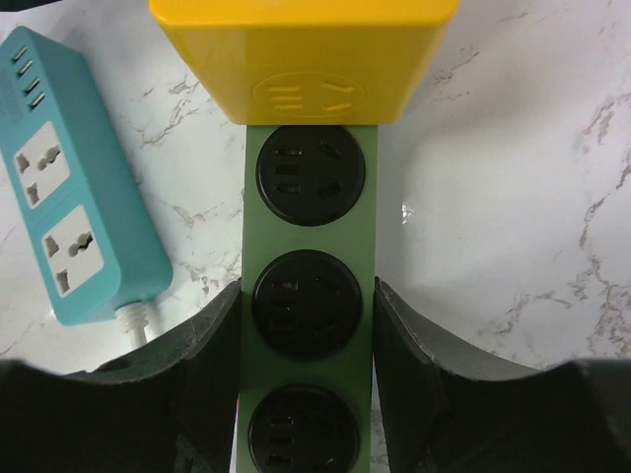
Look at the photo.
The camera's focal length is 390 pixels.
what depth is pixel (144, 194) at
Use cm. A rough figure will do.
20
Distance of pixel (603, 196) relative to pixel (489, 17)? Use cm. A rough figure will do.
8
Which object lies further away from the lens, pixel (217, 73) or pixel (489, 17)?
pixel (489, 17)
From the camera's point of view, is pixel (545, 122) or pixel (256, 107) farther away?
pixel (545, 122)
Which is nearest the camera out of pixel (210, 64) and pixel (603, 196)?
pixel (210, 64)
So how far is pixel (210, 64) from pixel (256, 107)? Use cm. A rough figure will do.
3
